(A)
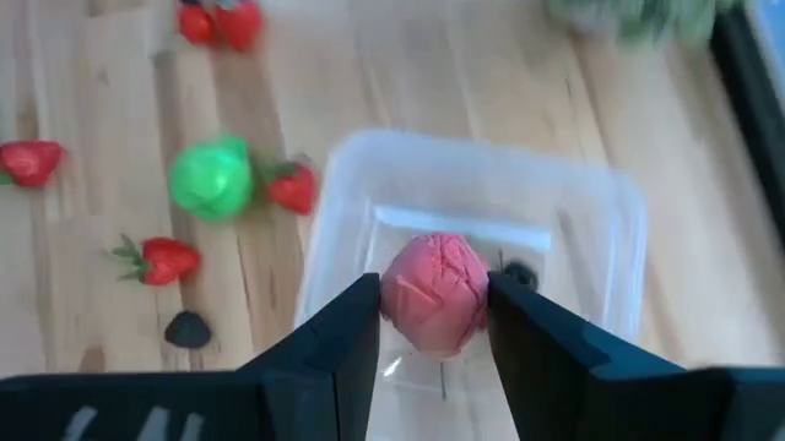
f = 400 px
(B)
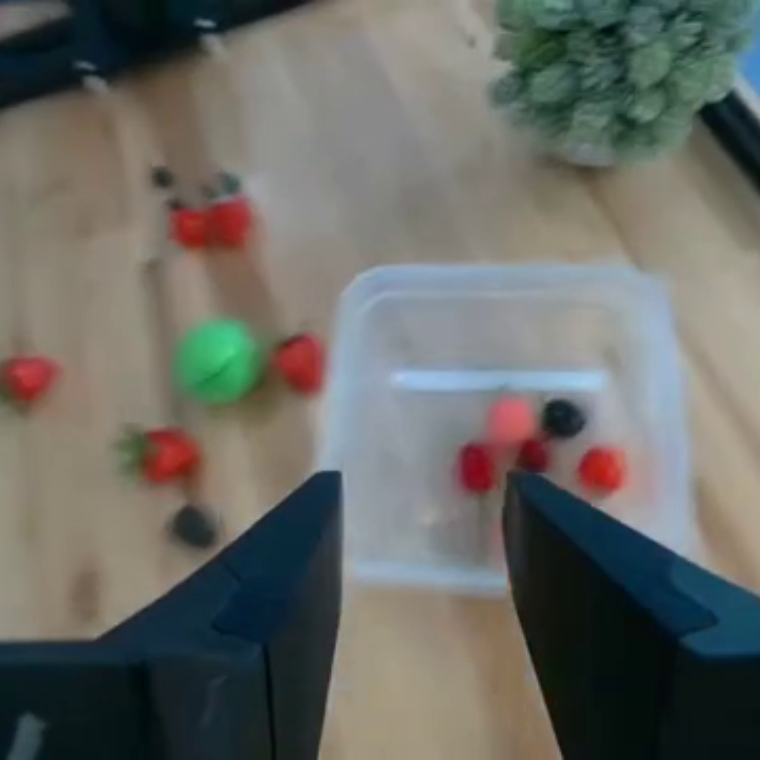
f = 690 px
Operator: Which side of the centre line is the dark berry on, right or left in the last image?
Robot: Right.
